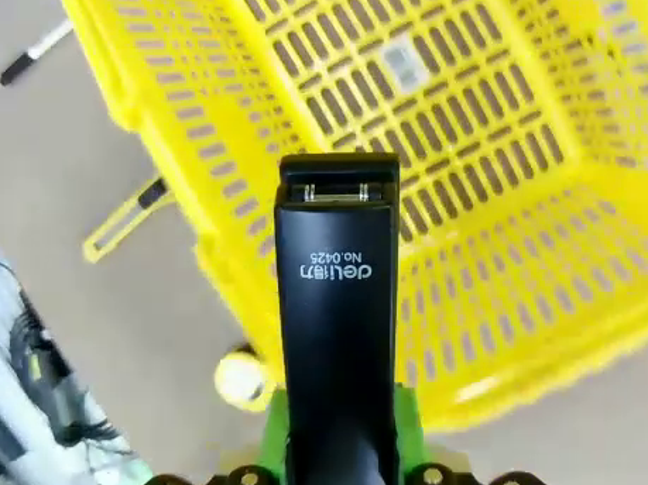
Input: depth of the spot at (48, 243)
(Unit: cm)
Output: Estimated at 48.6 cm.
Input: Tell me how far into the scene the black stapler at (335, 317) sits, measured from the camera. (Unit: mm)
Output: I'd estimate 110 mm.
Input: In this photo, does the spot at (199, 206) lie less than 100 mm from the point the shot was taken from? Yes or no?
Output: no
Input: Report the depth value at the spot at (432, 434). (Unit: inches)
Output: It's about 18.4 in away.
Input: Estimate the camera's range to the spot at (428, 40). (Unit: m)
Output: Close to 0.371 m.
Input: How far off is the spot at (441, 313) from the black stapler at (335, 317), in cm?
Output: Around 22.6 cm.
